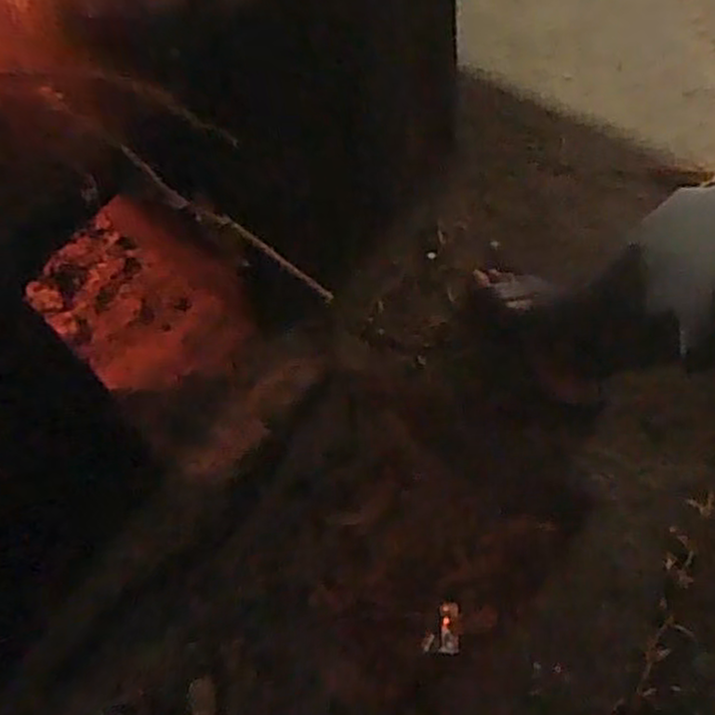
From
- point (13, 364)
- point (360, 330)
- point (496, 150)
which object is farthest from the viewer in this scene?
point (496, 150)

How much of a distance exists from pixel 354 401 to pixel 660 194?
0.557 m

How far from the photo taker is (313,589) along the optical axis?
38.69 inches

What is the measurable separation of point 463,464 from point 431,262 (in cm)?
28.7

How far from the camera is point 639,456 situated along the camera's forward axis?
2.804ft

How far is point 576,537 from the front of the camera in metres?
0.836

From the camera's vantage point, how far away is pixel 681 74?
1152mm

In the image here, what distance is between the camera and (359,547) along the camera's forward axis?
100.6cm

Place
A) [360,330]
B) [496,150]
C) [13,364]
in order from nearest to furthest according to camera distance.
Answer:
[13,364], [360,330], [496,150]

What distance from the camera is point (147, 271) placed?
992 millimetres

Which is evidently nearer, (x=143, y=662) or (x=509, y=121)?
(x=143, y=662)

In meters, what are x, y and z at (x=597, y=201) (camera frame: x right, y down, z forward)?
(0.365, -0.236, 1.056)

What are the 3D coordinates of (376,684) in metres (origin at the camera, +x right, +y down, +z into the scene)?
(0.027, 0.427, 0.919)

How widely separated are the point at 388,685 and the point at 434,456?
306 mm

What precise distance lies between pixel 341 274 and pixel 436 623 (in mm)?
494

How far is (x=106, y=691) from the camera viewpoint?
892mm

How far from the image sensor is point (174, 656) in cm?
92.6

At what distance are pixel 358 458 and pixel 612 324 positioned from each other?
1.297ft

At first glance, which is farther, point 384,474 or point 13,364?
point 384,474

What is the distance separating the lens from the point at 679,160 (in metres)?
1.077

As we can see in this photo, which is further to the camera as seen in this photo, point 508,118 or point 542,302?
point 508,118

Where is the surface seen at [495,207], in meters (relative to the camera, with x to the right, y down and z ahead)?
(0.210, -0.222, 1.071)

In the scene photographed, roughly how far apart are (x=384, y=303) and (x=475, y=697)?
1.750ft
